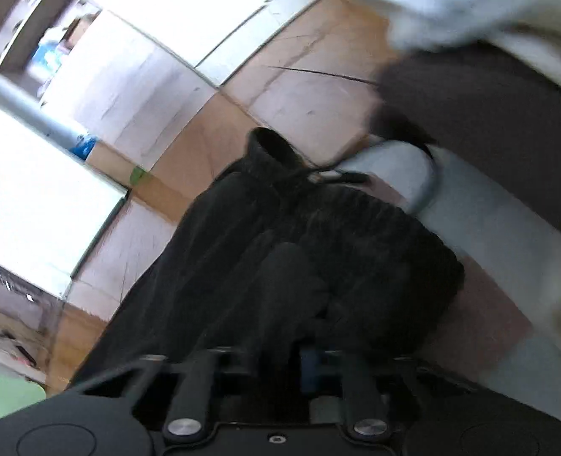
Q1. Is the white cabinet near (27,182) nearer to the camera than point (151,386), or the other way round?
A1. It's point (151,386).

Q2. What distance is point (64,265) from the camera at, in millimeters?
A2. It's roughly 1520 mm from the lens.

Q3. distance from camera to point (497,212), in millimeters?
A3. Roughly 172 mm.

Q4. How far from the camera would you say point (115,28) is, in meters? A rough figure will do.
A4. About 0.93 m.

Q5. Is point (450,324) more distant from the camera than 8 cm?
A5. yep

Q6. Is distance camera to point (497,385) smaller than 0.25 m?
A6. yep

